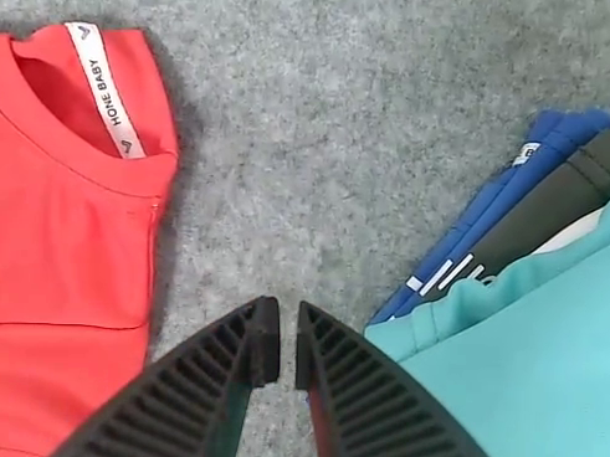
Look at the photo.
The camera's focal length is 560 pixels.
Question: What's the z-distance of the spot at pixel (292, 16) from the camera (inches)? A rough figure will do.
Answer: Roughly 9 inches.

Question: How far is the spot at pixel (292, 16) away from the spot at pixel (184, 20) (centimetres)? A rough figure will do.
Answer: roughly 4 centimetres

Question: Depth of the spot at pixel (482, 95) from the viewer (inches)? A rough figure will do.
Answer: It's about 9 inches away.

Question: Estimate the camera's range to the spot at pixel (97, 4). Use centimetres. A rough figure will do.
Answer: About 22 centimetres.

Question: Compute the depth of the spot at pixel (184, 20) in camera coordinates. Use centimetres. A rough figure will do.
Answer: 22 centimetres.

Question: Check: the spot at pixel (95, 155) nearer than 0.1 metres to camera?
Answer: No

